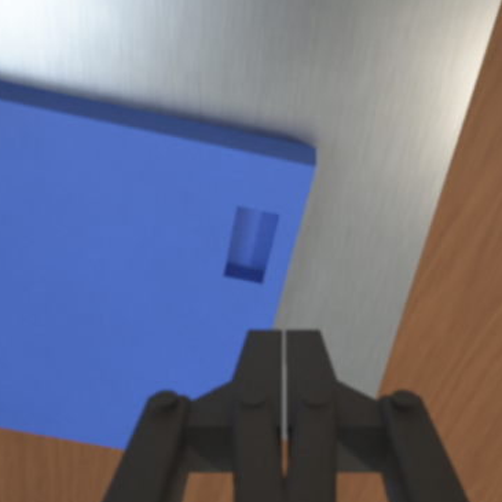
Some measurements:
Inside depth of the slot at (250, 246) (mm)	10
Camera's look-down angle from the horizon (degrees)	54
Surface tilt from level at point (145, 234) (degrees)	0
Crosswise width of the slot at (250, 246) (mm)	19
